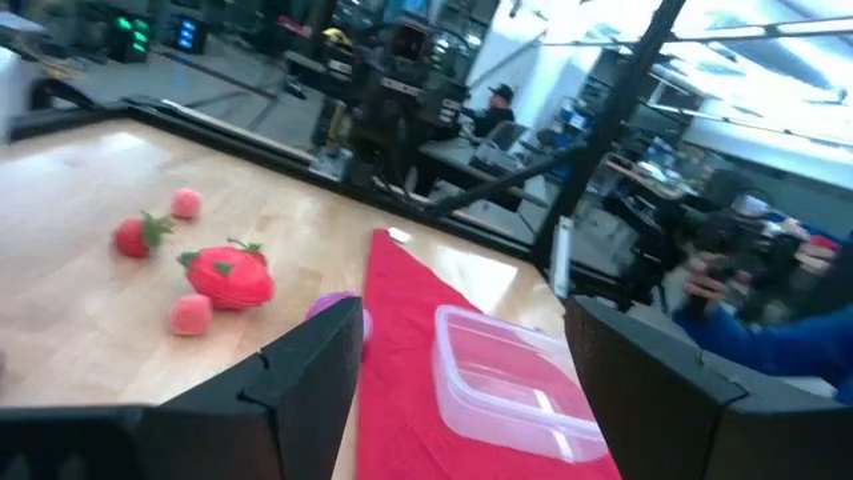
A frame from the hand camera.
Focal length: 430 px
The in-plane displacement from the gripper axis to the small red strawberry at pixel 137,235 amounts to 25.7 cm left and 6.1 cm down.
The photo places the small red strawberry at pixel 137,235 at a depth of 36.0 cm.
